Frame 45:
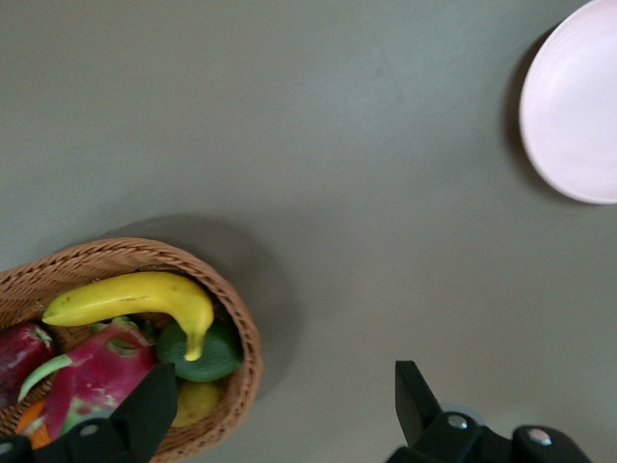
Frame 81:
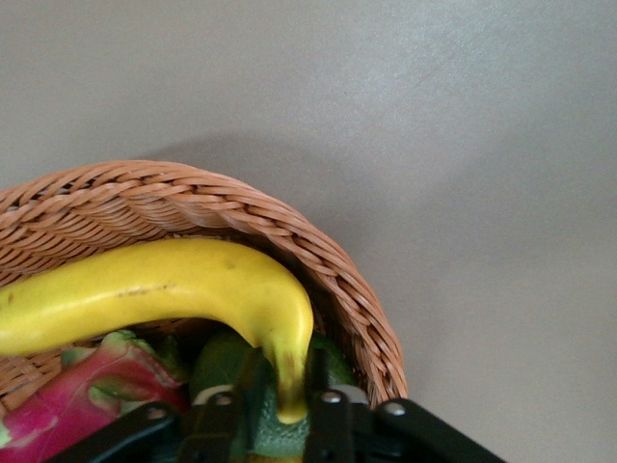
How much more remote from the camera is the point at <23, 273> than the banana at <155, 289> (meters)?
0.035
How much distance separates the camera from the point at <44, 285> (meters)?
0.181
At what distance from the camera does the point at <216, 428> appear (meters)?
0.101
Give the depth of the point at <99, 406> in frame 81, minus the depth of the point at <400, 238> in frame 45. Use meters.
-0.251
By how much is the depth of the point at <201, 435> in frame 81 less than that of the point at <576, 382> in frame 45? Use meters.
0.351
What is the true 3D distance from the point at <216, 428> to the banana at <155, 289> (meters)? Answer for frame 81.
0.089
